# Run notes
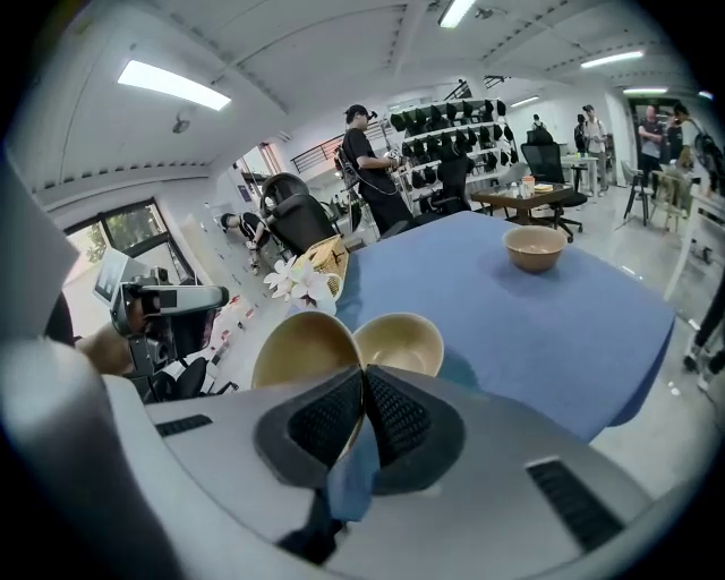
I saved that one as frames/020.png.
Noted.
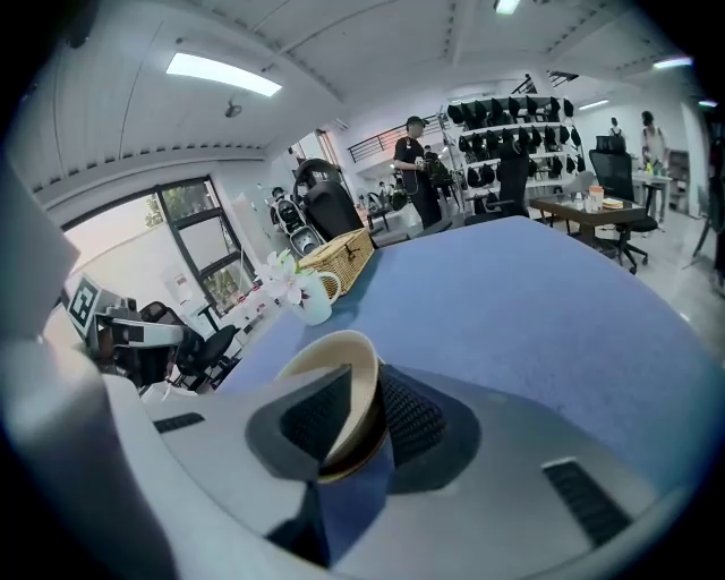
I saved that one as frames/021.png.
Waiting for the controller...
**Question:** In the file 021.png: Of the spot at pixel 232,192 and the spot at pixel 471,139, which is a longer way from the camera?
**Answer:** The spot at pixel 232,192

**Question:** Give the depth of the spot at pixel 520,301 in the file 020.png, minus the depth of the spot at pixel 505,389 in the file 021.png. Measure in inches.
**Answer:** 3.7 in

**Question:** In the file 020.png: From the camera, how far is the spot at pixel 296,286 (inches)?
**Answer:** 10.8 in

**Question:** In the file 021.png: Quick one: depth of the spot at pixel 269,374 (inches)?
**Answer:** 9.3 in

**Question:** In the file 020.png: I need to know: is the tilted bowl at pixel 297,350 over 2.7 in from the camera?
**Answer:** Yes

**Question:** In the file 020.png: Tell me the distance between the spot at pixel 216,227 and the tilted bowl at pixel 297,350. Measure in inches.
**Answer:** 119.9 in

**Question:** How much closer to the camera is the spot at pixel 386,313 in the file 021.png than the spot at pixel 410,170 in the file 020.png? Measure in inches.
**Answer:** 73.3 in

